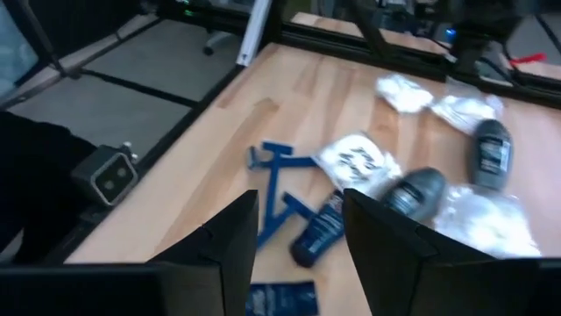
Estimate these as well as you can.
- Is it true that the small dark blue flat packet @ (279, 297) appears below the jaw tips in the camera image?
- Yes.
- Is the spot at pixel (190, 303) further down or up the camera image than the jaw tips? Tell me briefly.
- In the camera image, the spot at pixel (190, 303) appears further down.
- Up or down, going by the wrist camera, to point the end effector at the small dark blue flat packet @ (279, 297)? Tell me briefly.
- Down, in the image.
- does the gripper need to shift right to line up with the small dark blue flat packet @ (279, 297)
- no
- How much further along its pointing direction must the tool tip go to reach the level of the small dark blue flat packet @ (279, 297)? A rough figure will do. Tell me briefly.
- Around 0.09 meters forward.
